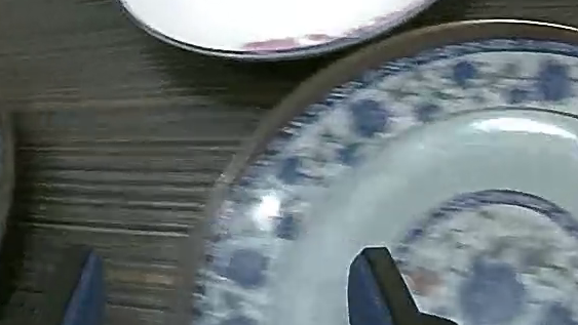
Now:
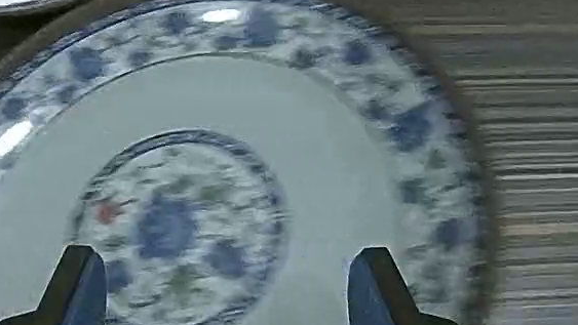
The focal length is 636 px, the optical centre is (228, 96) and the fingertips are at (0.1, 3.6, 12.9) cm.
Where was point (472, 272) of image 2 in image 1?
out of view
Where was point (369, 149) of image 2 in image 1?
out of view
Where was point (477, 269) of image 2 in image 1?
out of view
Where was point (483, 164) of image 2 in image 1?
out of view
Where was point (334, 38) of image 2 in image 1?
out of view
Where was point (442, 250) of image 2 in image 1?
out of view
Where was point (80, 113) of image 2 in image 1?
[368, 172]
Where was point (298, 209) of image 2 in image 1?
out of view
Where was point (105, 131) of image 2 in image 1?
[401, 193]
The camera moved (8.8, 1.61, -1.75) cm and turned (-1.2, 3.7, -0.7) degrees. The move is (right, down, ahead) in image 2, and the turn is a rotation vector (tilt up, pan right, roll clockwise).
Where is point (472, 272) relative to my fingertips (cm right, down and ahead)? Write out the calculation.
Match in image 1: out of view, so can't triangulate
Estimated depth ~ 15.4 cm
Right of the camera ~ 6.4 cm
Down from the camera ~ 4.6 cm
Offset = (right, down, depth) - fingertips = (6.4, 4.6, 15.4) - (0.1, 3.6, 12.9) = (6.3, 1.0, 2.5) cm
Between the fingers? no
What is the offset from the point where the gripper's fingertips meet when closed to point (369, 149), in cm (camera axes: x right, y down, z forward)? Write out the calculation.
Match in image 1: out of view, so can't triangulate
Estimated depth ~ 19.4 cm
Right of the camera = (x - centre x) * depth / focal length = (369 - 228) * 19.4 / 636 = 4.3 cm
Down from the camera = (y - centre y) * depth / focal length = (149 - 96) * 19.4 / 636 = 1.6 cm
Offset = (right, down, depth) - fingertips = (4.3, 1.6, 19.4) - (0.1, 3.6, 12.9) = (4.2, -2.0, 6.5) cm
Between the fingers? no
